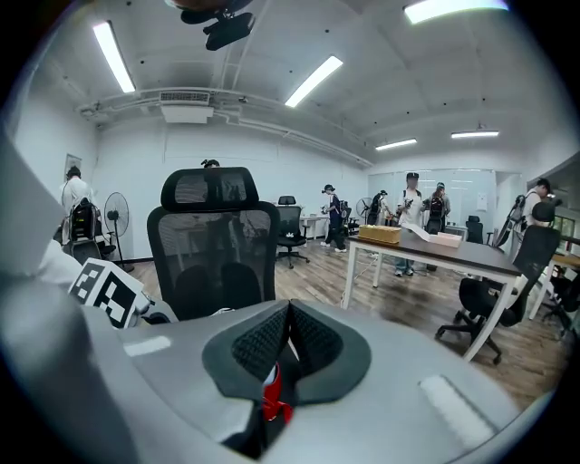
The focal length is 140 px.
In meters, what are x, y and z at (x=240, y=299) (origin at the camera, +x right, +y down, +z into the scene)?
(-0.191, 0.262, 0.483)

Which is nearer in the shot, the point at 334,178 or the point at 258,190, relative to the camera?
the point at 258,190

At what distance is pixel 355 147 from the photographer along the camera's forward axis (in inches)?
168.35

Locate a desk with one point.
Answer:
[434,249]

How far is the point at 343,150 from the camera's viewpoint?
11.760ft

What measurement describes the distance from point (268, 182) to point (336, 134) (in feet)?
9.570

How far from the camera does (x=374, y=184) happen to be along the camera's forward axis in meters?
4.665

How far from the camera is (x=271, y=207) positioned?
52.3 cm

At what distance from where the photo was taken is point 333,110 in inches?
113.89

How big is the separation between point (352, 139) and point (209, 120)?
14.559 ft

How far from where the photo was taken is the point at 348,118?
125.33 inches

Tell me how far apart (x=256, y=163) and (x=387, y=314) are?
11.690ft

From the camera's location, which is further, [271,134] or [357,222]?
[357,222]

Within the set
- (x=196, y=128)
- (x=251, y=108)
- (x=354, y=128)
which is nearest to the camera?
(x=196, y=128)

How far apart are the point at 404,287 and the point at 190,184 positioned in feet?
7.740

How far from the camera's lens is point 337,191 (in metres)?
4.332

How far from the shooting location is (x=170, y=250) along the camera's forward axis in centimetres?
40.6

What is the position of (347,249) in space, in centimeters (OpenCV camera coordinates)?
(139.7, 42.9, 315.4)
